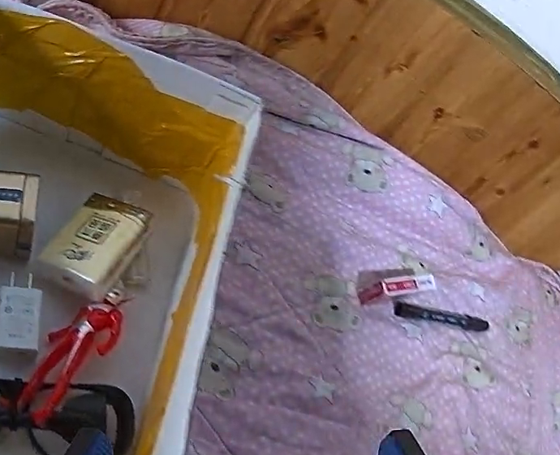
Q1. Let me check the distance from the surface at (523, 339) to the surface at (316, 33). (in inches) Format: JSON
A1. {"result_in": 16.6}

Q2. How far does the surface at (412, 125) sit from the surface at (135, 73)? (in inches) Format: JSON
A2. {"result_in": 12.5}

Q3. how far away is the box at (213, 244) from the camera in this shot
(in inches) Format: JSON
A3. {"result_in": 11.0}

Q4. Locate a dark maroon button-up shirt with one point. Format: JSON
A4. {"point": null}

